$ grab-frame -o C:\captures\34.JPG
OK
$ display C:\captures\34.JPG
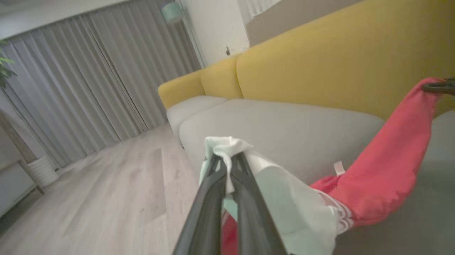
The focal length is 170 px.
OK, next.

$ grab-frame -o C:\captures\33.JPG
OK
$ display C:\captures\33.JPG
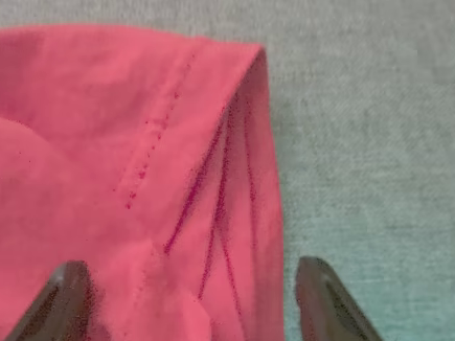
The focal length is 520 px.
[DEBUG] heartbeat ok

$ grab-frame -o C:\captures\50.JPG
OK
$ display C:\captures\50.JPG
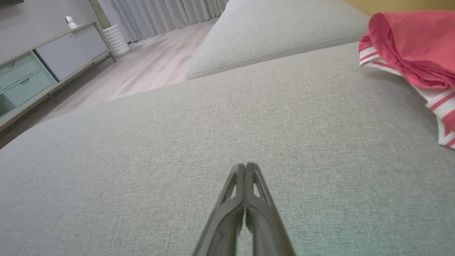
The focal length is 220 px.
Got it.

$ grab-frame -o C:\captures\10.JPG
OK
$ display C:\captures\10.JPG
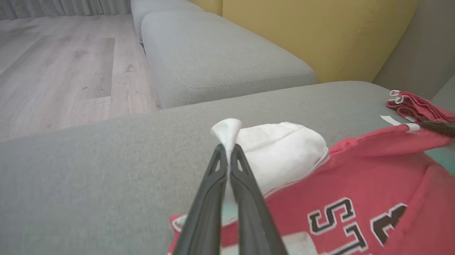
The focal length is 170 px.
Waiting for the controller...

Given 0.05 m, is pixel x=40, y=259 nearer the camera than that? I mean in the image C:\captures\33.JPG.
No
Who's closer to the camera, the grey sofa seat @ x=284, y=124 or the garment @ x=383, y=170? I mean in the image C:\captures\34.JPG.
The garment
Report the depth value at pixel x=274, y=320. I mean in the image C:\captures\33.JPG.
0.11 m
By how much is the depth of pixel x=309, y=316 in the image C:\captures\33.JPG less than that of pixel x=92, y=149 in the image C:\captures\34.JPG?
2.95 m
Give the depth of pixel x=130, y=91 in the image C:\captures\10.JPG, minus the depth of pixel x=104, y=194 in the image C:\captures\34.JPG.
-0.40 m
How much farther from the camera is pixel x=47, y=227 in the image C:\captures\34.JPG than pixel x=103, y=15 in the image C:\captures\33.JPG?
1.10 m
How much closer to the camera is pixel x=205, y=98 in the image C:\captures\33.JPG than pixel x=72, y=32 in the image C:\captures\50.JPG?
2.34 m
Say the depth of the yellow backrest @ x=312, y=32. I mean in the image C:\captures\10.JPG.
0.70 m
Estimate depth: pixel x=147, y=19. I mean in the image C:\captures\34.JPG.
2.86 m
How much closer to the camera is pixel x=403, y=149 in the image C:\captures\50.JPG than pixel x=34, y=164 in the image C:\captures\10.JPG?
0.05 m
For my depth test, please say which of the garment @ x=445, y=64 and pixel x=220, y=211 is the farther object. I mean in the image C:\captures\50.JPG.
The garment @ x=445, y=64
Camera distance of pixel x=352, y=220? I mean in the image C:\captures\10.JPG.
0.19 m
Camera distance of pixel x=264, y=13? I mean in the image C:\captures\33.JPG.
0.15 m
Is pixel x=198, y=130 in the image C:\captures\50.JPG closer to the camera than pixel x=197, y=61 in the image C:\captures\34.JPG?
Yes
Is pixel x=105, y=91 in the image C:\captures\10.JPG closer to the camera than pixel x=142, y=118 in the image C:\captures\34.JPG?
Yes
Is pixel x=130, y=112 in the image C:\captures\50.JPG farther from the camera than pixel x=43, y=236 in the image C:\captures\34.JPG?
No
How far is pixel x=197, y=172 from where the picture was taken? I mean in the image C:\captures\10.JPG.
0.22 m
